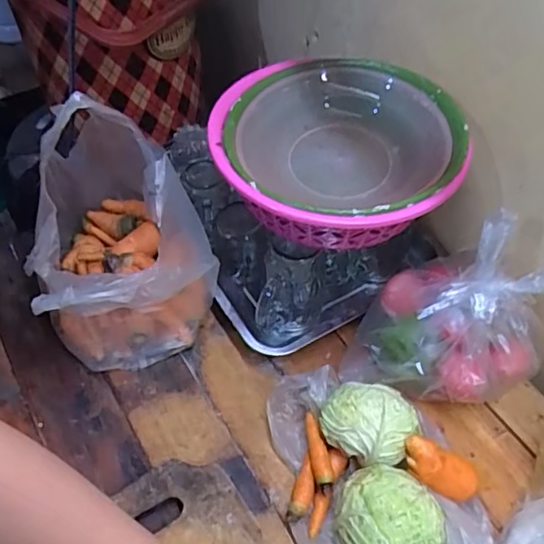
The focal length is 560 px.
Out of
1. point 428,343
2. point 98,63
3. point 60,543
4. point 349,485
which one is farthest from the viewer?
point 98,63

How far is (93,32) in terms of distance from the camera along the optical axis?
28.69 inches

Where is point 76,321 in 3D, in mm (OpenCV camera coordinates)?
(-218, 55, 622)

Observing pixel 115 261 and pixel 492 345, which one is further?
pixel 115 261

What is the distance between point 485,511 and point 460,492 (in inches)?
1.93

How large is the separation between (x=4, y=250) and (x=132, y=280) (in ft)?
1.003

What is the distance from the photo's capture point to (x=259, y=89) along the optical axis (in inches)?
25.10

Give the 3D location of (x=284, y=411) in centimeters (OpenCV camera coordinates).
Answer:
(1.3, 14.7, 59.3)

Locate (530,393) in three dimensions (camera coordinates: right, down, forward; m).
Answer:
(0.288, 0.135, 0.630)

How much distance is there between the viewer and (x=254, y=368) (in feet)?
2.102

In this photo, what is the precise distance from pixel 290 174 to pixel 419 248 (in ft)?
0.727

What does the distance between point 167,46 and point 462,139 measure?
0.465m

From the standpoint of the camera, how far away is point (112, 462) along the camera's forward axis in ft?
1.890

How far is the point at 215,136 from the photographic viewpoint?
550 millimetres

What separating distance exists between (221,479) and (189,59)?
63.7cm

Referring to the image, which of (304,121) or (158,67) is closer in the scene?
(304,121)

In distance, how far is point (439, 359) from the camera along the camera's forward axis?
0.539 meters

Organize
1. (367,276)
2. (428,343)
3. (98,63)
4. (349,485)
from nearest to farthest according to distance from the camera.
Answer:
(349,485) → (428,343) → (367,276) → (98,63)

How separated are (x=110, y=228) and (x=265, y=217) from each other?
23.2 cm

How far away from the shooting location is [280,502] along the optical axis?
0.556 meters

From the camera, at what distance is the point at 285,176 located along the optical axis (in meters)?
0.604

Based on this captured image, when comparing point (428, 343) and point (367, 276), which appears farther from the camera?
point (367, 276)

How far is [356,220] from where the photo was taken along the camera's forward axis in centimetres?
50.5
